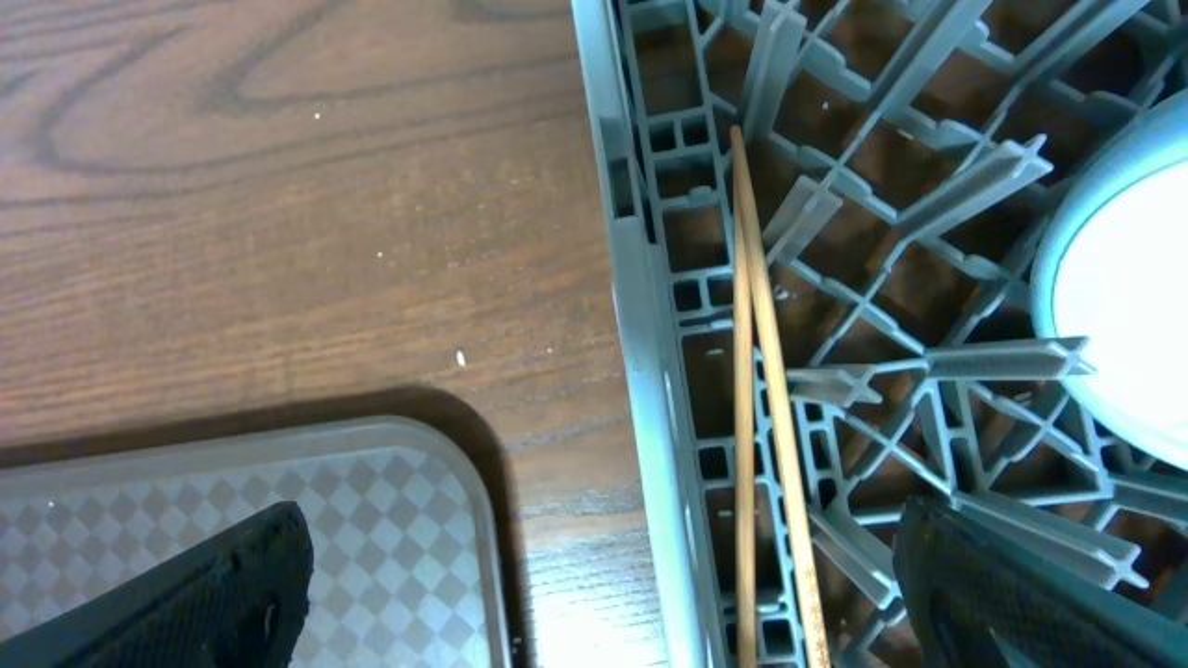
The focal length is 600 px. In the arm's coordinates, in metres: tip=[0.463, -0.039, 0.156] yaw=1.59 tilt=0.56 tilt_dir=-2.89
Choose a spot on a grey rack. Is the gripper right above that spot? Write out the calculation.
Grey rack: pixel (938, 414)
Spot straight below the gripper: (646, 458)
Offset right in the picture ≈ 0.110 m
Offset up in the picture ≈ 0.020 m
Picture right, in the arm's axes = (cos(yaw), sin(yaw)) = (cos(1.59), sin(1.59)) = (-0.019, 1.000)
Picture up, in the arm's axes = (-sin(yaw), cos(yaw)) = (-1.000, -0.019)
Move = offset right × picture right + offset up × picture up = 0.110 × (-0.019, 1.000) + 0.020 × (-1.000, -0.019) = (-0.022, 0.110) m
Target = tip + move = (0.463, -0.039) + (-0.022, 0.110) = (0.441, 0.071) m
Length of the move = √((-0.022)² + 0.110²) = 0.112 m
Lined up (within 0.02 m)? 0.112 ≥ 0.02, so no
